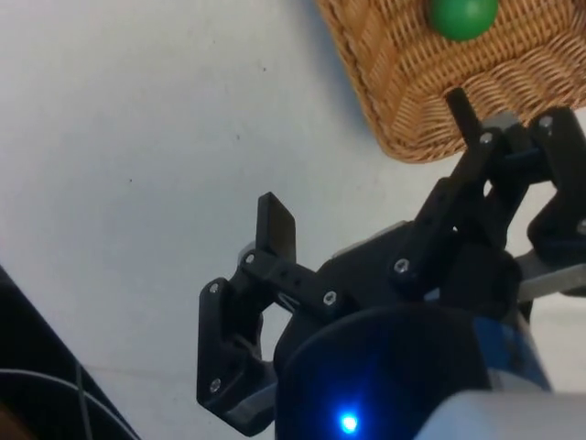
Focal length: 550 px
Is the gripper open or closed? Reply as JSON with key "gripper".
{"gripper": "open"}
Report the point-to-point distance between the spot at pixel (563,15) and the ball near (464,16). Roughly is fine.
Around 9 centimeters
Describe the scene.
A black robotic gripper with a glowing blue light reaches over a pale, white-looking surface. At the top right is a tan woven basket with a round green object inside. A dark area with a thin cable is at the lower left.
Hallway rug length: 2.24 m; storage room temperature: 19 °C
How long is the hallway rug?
2.24 m
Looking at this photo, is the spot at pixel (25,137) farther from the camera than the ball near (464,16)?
Yes
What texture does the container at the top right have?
A woven, wicker-like texture
